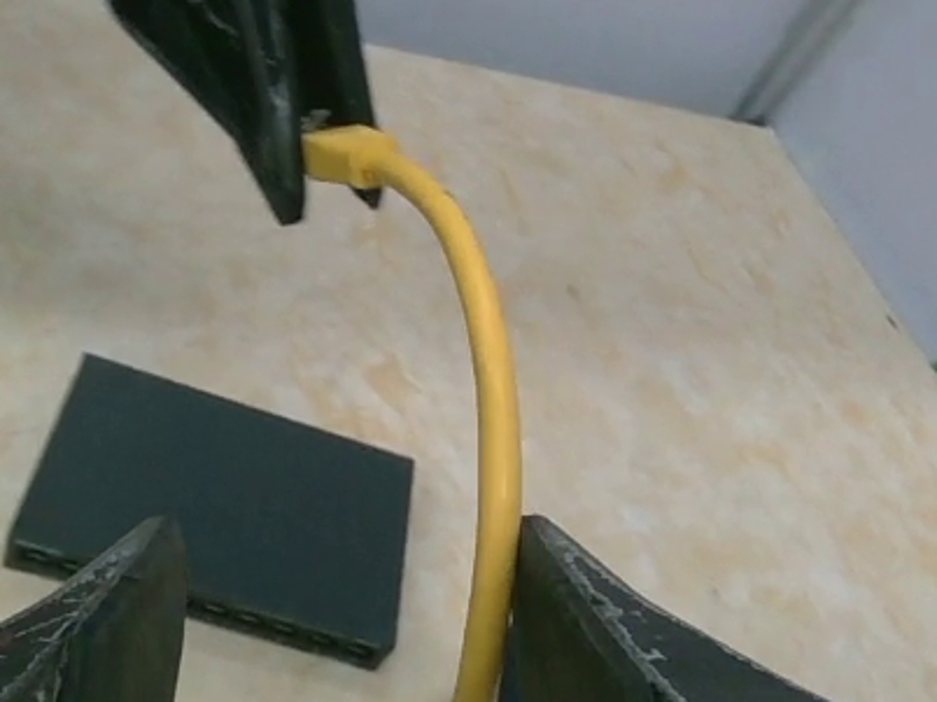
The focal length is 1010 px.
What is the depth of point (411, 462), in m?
0.47
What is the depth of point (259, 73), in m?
0.20
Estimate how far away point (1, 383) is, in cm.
44.7
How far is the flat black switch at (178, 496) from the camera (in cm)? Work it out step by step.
True span ≈ 15.7 cm
Opposite edges: (40, 457), (405, 562)
Apparent span = √((405 − 40)² + (562 − 457)²) = 380 px
Distance = focal length × true span ÷ apparent span = 1010 × 15.7 ÷ 380 = 41.7 cm
